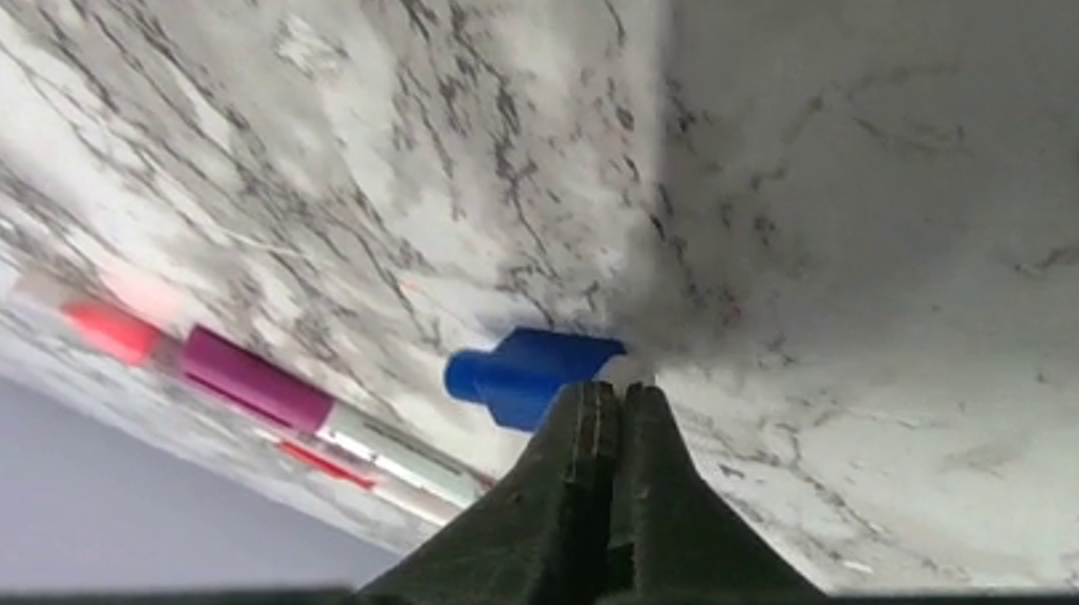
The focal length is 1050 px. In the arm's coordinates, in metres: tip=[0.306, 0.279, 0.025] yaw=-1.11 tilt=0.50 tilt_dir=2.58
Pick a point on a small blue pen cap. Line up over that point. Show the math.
Small blue pen cap: pixel (515, 379)
Spot straight below the gripper: (653, 347)
Offset right in the image ≈ -0.019 m
Offset up in the image ≈ -0.011 m
Image right, in the arm's axes = (cos(yaw), sin(yaw)) = (cos(-1.11), sin(-1.11)) = (0.445, -0.896)
Image up, in the arm's axes = (-sin(yaw), cos(yaw)) = (0.896, 0.445)
Move = offset right * image right + offset up * image up = -0.019 * (0.445, -0.896) + (-0.011) * (0.896, 0.445) = (-0.018, 0.012) m
Goal = tip + move = (0.306, 0.279) + (-0.018, 0.012) = (0.288, 0.291) m
Length of the move = sqrt((-0.018)^2 + 0.012^2) = 0.022 m
Lined up already (within 0.02 m)? 0.022 >= 0.02, so no
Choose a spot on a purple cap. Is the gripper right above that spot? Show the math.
Purple cap: pixel (243, 379)
Spot straight below the gripper: (653, 347)
Offset right in the image ≈ -0.116 m
Offset up in the image ≈ -0.115 m
Image right, in the arm's axes = (cos(yaw), sin(yaw)) = (cos(-1.11), sin(-1.11)) = (0.445, -0.896)
Image up, in the arm's axes = (-sin(yaw), cos(yaw)) = (0.896, 0.445)
Move = offset right * image right + offset up * image up = -0.116 * (0.445, -0.896) + (-0.115) * (0.896, 0.445) = (-0.155, 0.053) m
Goal = tip + move = (0.306, 0.279) + (-0.155, 0.053) = (0.151, 0.332) m
Length of the move = sqrt((-0.155)^2 + 0.053^2) = 0.164 m
Lined up (within 0.02 m)? 0.164 >= 0.02, so no
